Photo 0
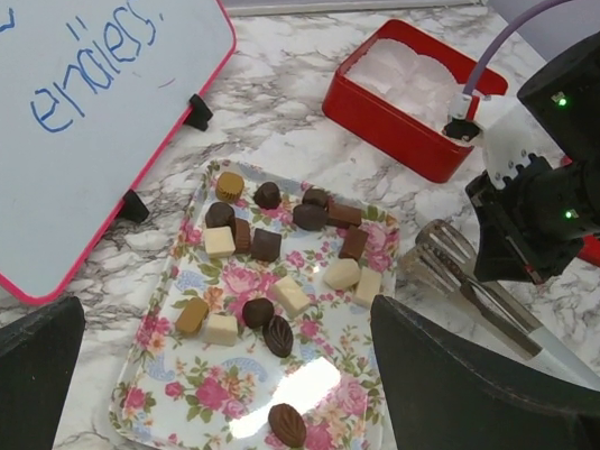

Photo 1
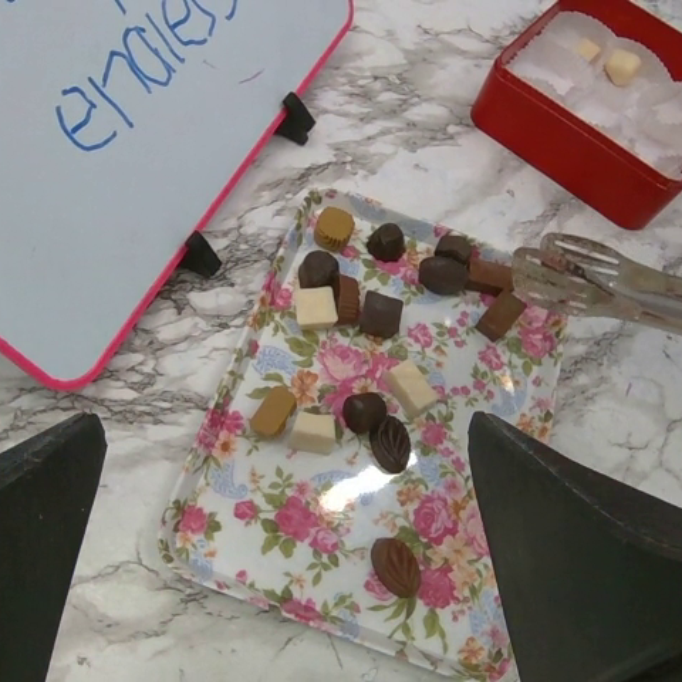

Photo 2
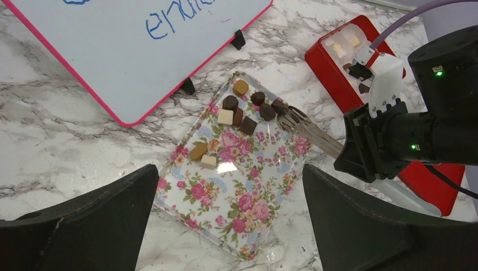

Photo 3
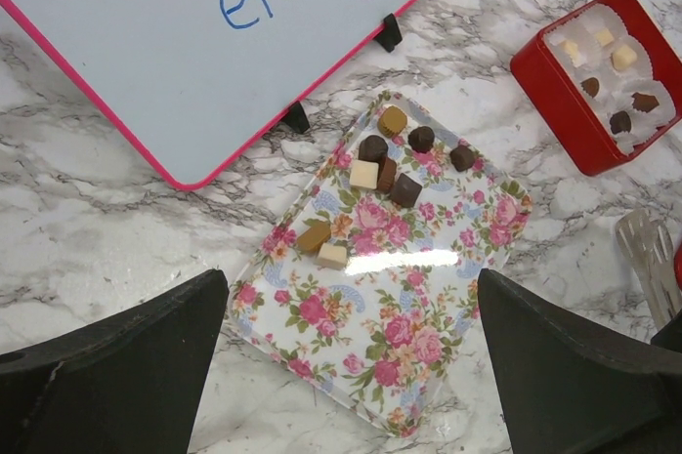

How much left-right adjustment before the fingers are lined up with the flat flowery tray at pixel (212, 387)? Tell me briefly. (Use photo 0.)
It comes to 22 mm to the left.

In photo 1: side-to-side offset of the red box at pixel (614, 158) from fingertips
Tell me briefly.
I'd say 246 mm to the right.

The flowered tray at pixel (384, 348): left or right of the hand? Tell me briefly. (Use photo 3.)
It's right for the flowered tray at pixel (384, 348).

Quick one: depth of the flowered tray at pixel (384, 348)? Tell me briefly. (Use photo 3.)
Roughly 405 mm.

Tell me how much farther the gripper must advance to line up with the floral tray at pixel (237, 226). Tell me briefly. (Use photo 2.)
Something like 74 mm.

